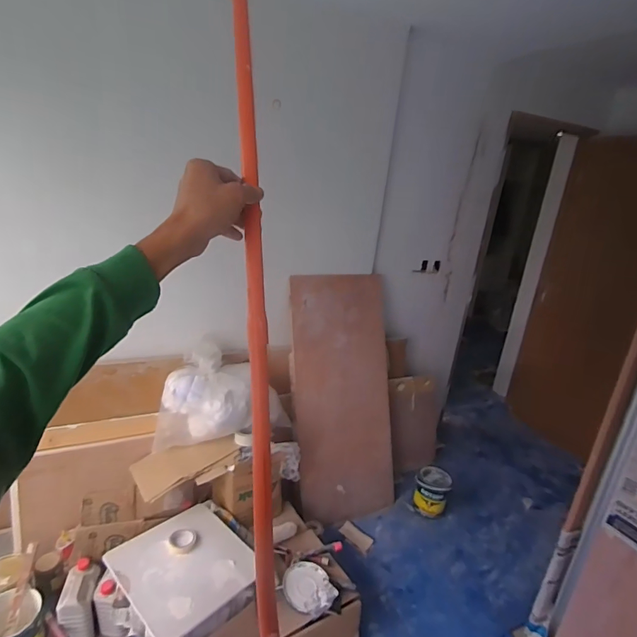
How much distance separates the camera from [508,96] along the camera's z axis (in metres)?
2.321

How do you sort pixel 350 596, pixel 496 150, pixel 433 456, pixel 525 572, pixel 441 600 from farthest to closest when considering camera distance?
pixel 433 456
pixel 496 150
pixel 525 572
pixel 441 600
pixel 350 596

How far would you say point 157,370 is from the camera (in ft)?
5.997

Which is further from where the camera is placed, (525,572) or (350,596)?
(525,572)

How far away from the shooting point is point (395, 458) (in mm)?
2522

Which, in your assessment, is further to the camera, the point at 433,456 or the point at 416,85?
the point at 433,456

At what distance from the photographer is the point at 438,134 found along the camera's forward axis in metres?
2.347

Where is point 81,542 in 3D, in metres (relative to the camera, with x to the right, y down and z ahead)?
(-0.871, 0.821, 1.495)

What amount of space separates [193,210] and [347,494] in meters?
2.058

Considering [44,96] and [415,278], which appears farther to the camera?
[415,278]

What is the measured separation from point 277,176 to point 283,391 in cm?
105.4

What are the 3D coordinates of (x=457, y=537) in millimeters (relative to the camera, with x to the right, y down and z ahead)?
(668, 1059, 2100)

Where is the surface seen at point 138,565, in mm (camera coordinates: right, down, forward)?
(-610, 834, 1390)

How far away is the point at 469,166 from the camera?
246.4cm

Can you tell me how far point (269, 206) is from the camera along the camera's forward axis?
6.735 feet

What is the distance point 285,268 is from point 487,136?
4.484ft

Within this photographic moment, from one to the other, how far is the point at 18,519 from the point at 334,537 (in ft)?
4.359

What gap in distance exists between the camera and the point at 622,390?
1336mm

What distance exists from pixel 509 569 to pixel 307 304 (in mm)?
1560

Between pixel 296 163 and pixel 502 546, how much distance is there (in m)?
2.126

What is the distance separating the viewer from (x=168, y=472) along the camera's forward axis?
1.682m

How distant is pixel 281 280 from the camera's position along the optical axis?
7.163ft

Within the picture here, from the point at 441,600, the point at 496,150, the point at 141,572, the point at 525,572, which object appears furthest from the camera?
the point at 496,150
